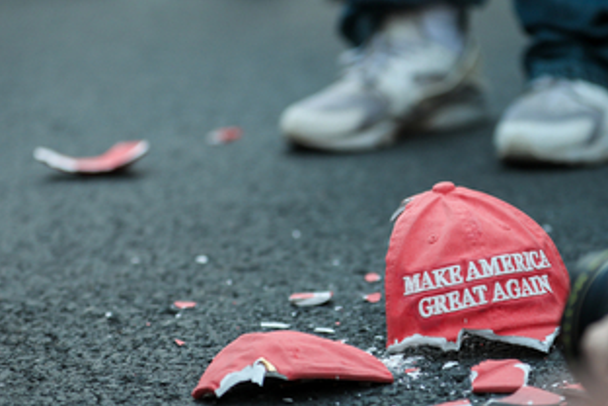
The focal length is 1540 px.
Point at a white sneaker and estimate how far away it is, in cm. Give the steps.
Location: (390, 90)
Opposite edges: (283, 133), (476, 57)
Size in pixels = sqrt((476 - 283)^2 + (133 - 57)^2) = 207 px
Real size: about 26.2 cm
Distance from the camera = focal length * real size / size in pixels = 1540 * 26.2 / 207 = 194.9 cm
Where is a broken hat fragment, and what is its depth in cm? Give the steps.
Location: (287, 362)
Opposite edges: (205, 369), (379, 360)
Size in pixels = sqrt((379 - 205)^2 + (369 - 360)^2) = 174 px
Real size: about 12.8 cm
Distance from the camera = focal length * real size / size in pixels = 1540 * 12.8 / 174 = 113.3 cm
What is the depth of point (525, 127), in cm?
173.7
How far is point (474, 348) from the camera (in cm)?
120.2
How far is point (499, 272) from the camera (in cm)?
120.0
